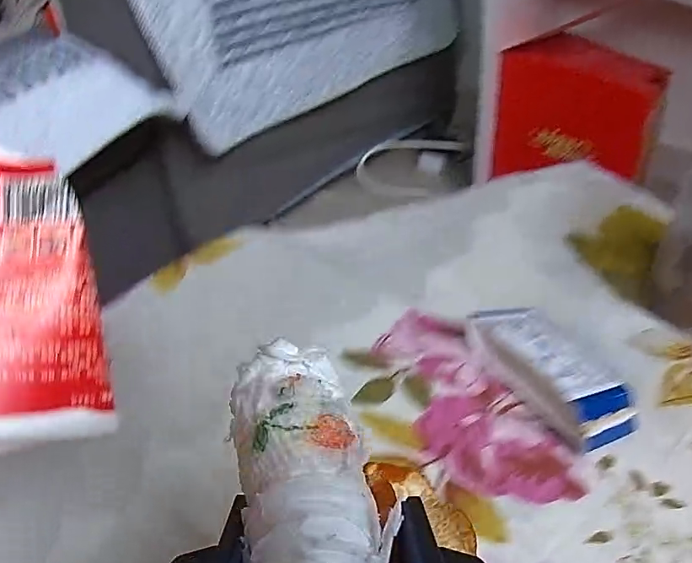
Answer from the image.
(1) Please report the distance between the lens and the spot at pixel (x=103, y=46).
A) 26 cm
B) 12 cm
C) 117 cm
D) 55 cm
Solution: D
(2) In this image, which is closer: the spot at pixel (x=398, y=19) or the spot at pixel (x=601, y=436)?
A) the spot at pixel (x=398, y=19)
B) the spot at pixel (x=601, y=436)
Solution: B
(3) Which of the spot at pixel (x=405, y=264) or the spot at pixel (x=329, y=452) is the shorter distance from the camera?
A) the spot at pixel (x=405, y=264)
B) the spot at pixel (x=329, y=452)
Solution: B
